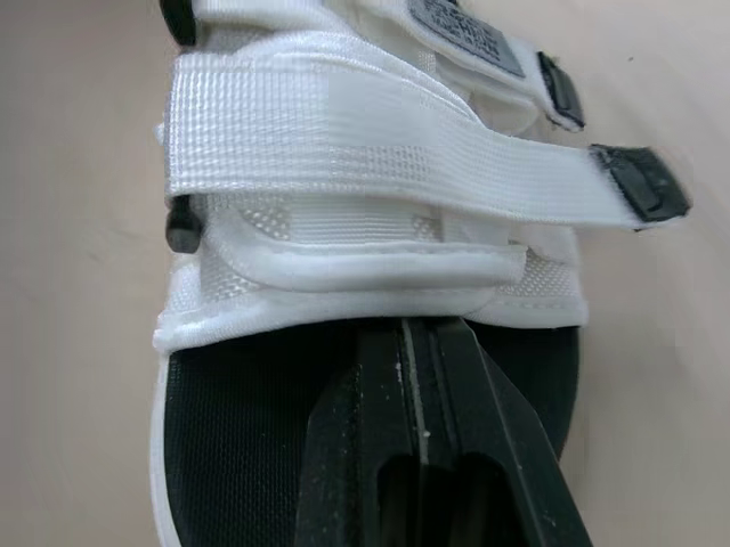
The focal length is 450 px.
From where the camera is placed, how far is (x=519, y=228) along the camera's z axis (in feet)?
0.315

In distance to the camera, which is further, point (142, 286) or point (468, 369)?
point (142, 286)

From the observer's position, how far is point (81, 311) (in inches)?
4.58

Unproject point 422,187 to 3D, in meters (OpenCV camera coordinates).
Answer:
(0.009, -0.014, 0.073)

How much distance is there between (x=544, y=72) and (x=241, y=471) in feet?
0.480

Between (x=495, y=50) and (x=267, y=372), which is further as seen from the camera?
(x=495, y=50)

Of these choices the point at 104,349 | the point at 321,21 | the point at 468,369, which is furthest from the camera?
the point at 104,349

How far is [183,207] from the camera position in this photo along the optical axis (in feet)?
0.227

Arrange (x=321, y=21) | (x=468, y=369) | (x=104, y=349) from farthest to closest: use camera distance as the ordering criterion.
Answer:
(x=104, y=349), (x=321, y=21), (x=468, y=369)

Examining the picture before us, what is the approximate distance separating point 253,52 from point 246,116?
13mm

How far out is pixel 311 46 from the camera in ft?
0.239

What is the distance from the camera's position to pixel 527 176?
0.317ft

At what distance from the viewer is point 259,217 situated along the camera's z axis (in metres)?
0.069

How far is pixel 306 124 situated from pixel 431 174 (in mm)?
22

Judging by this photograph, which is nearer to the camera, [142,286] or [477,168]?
[477,168]

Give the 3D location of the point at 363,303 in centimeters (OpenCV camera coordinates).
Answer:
(0.0, 0.4, 7.2)

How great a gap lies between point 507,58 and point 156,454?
0.437 feet

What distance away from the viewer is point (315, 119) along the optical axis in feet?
0.221

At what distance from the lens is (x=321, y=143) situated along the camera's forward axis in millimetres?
67

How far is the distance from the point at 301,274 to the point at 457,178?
0.033 m

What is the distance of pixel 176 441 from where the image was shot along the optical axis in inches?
3.12

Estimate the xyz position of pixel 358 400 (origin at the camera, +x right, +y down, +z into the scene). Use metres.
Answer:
(-0.001, 0.017, 0.061)
